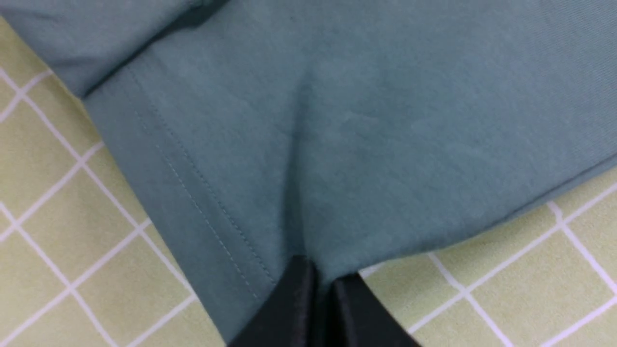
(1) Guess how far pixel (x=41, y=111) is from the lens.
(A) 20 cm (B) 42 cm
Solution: A
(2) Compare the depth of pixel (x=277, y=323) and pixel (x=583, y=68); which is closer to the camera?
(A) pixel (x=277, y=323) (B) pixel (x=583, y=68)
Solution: A
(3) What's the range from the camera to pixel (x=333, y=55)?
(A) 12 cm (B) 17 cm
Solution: B
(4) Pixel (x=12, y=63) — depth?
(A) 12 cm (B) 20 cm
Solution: B
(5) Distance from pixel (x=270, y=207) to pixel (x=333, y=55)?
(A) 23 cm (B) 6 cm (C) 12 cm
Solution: B
